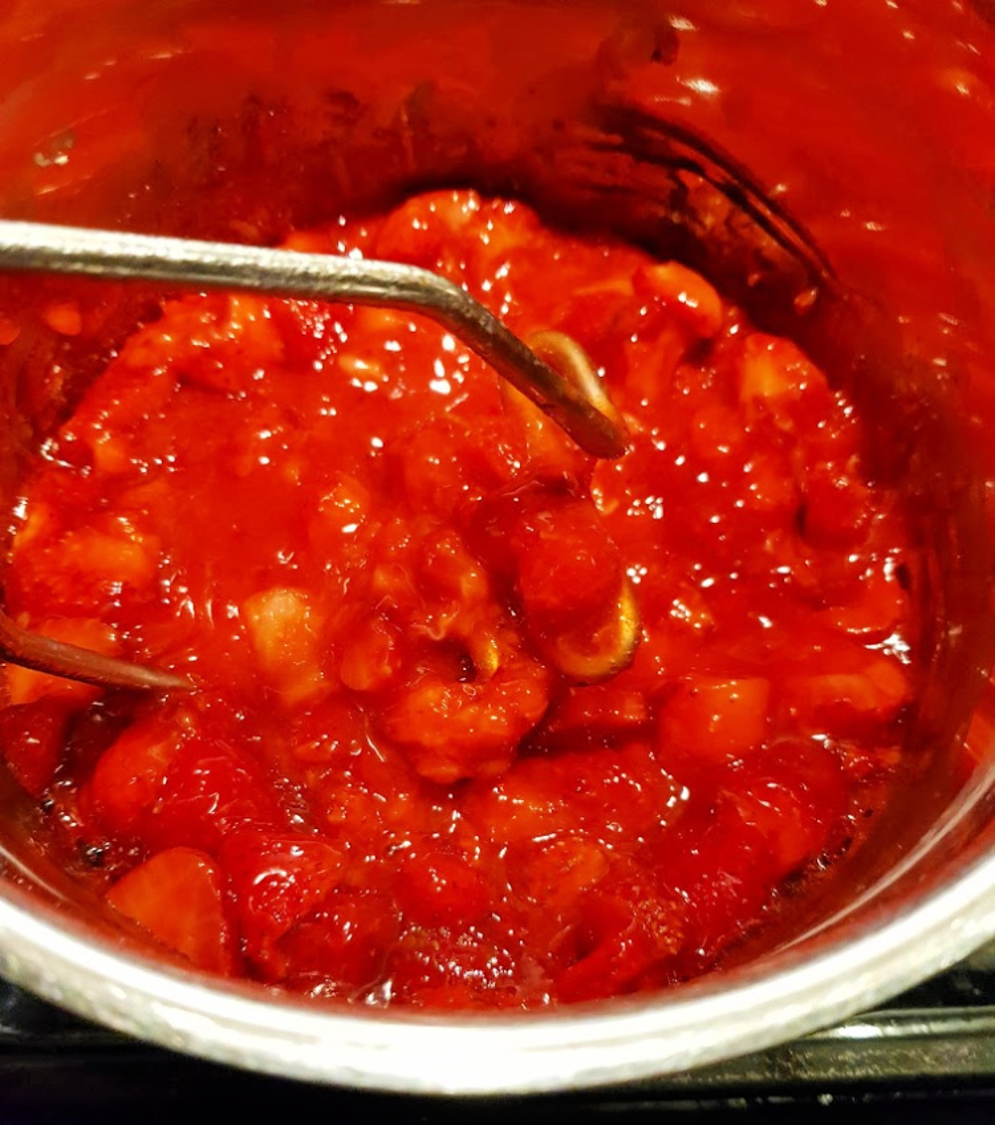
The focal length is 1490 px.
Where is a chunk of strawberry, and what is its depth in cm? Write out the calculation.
Pixel: (276, 885)
Opposite edges: (246, 954), (297, 836)
Size in pixels = √((297 - 246)² + (954 - 836)²) = 129 px
True size ≈ 2.2 cm
Distance = focal length · true size / size in pixels = 1490 · 2.2 / 129 = 25.4 cm
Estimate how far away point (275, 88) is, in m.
0.322
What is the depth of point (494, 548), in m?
0.281
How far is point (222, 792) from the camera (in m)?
0.265
